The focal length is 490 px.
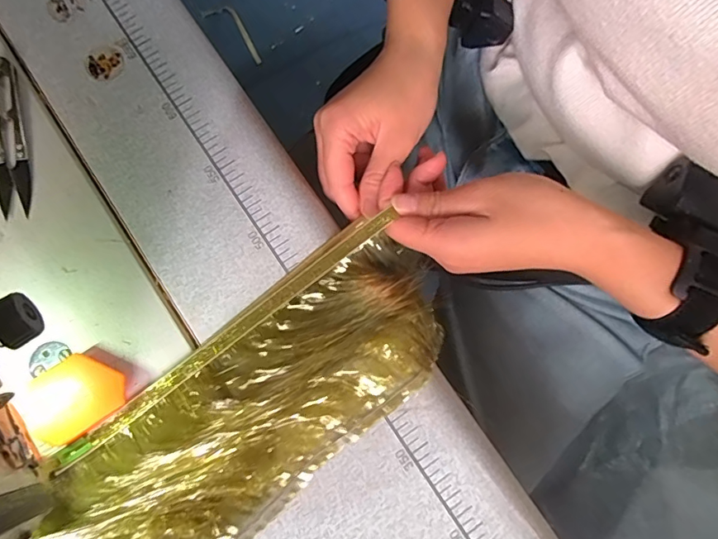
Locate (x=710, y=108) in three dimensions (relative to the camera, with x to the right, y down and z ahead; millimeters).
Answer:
(142, -65, 212)

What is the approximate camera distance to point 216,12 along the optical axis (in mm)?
1102

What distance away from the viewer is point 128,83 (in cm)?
29.9

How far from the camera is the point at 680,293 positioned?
26.6 cm

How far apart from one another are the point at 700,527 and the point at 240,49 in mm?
1133

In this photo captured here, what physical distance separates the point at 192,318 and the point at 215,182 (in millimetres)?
84

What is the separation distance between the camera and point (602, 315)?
1.472 feet

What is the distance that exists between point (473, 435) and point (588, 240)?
125 millimetres

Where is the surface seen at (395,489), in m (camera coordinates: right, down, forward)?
(0.019, 0.121, 0.272)

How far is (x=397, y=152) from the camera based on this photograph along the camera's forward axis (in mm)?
303

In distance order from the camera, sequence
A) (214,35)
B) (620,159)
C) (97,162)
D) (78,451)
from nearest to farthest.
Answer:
(78,451), (97,162), (620,159), (214,35)

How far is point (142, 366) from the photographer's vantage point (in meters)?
0.269

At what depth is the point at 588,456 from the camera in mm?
561

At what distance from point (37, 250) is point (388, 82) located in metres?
0.231

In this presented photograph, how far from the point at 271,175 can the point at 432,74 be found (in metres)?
0.116

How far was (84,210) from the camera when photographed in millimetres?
283

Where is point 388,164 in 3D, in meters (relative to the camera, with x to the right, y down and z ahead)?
(0.017, -0.065, 0.302)

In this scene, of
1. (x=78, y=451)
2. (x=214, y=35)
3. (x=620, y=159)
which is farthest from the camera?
(x=214, y=35)

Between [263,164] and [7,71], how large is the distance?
0.561 ft

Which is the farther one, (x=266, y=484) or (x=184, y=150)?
(x=184, y=150)

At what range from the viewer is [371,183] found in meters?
0.306

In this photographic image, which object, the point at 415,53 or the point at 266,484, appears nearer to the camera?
the point at 266,484

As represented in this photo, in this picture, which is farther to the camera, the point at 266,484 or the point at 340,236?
the point at 340,236
